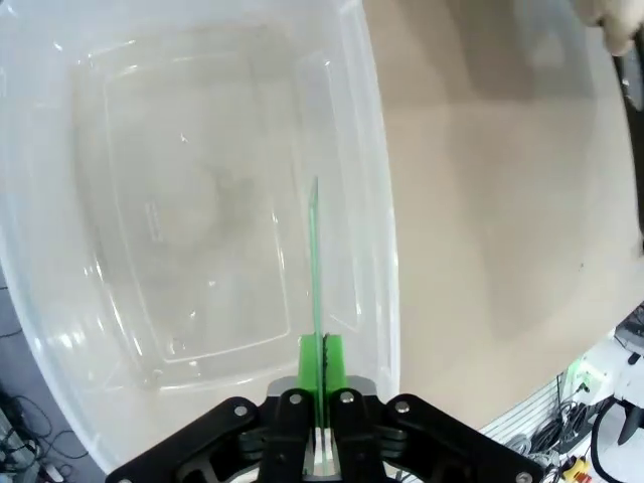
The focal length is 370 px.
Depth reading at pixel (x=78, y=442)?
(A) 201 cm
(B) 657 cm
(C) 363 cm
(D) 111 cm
D

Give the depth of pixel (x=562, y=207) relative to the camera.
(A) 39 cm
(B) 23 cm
A

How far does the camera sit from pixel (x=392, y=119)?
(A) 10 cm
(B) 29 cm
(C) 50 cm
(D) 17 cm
B

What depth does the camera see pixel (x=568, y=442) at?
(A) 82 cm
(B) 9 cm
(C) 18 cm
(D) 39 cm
A

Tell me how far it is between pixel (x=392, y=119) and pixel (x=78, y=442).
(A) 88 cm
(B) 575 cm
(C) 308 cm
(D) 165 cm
D

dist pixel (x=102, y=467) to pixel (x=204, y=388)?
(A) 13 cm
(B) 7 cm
A

